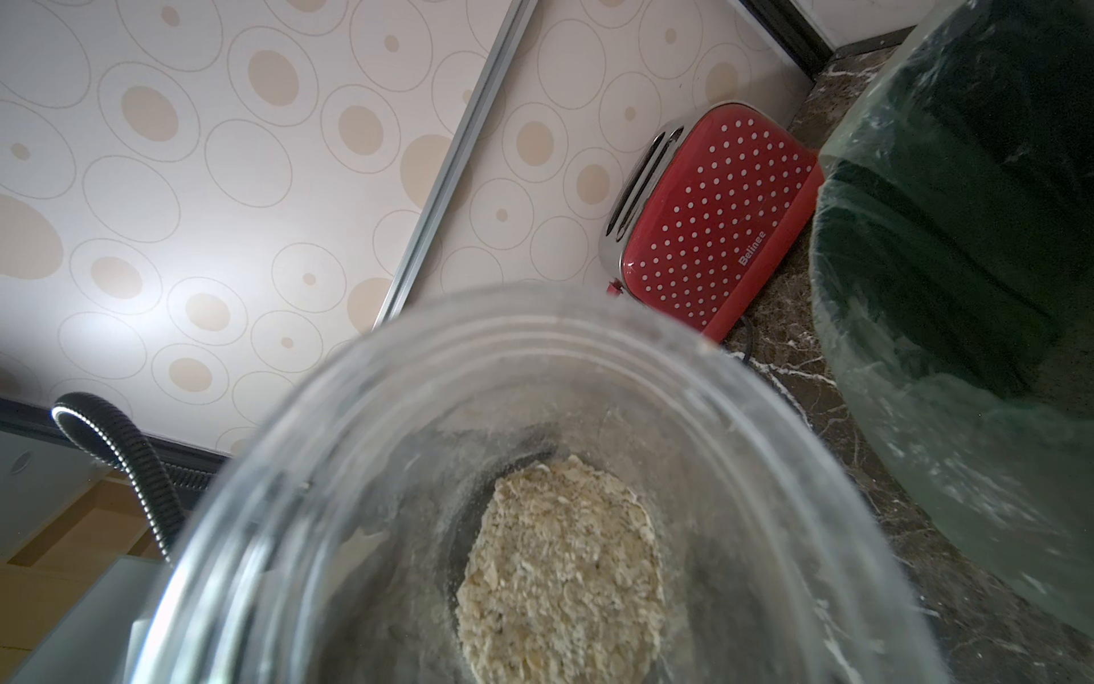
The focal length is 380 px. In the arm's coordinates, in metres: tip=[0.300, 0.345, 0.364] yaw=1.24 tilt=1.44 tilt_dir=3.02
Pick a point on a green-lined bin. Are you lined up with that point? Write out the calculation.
Green-lined bin: pixel (947, 237)
Going straight down, the gripper lands at: (547, 558)
Offset right in the picture ≈ 0.120 m
Offset up in the picture ≈ 0.148 m
Picture right, in the arm's axes = (cos(yaw), sin(yaw)) = (cos(1.24), sin(1.24)) = (0.325, 0.946)
Picture up, in the arm's axes = (-sin(yaw), cos(yaw)) = (-0.946, 0.325)
Move = offset right × picture right + offset up × picture up = 0.120 × (0.325, 0.946) + 0.148 × (-0.946, 0.325) = (-0.101, 0.162) m
Target = tip + move = (0.300, 0.345) + (-0.101, 0.162) = (0.199, 0.507) m
Length of the move = √((-0.101)² + 0.162²) = 0.191 m
Lined up (within 0.02 m)? 0.191 ≥ 0.02, so no
